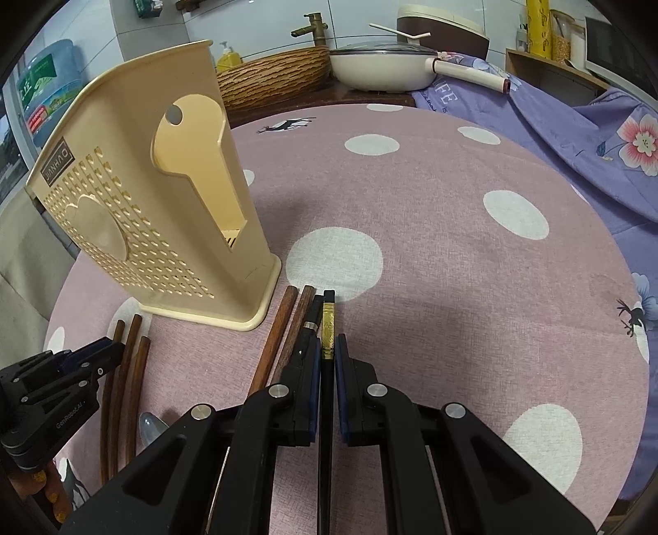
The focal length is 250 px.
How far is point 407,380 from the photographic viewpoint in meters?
0.121

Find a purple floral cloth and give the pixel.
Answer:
[576,124]

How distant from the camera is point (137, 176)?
63 millimetres

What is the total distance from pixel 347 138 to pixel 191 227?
29.1 cm

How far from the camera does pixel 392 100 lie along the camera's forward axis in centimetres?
45.2

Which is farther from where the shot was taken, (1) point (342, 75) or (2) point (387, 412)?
(1) point (342, 75)

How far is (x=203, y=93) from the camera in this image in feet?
0.252

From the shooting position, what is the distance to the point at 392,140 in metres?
0.292

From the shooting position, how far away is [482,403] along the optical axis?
0.104 m

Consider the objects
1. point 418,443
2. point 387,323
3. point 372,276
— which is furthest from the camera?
point 372,276

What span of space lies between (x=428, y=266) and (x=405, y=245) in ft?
0.079

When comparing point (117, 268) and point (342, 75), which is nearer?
point (117, 268)

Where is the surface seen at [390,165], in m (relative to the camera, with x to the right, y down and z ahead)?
(0.067, -0.121, 0.249)

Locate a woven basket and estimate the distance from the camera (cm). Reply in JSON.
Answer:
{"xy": [272, 78], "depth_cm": 47.0}

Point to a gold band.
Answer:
[328,325]

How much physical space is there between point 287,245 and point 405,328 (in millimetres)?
110

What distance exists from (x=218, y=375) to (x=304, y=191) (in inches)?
7.23

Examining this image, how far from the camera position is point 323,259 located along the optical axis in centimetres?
18.1

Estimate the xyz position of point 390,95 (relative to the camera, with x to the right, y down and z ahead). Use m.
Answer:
(0.147, -0.431, 0.472)

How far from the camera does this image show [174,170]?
0.127 metres

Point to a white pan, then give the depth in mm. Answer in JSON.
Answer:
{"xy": [383, 66], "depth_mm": 406}
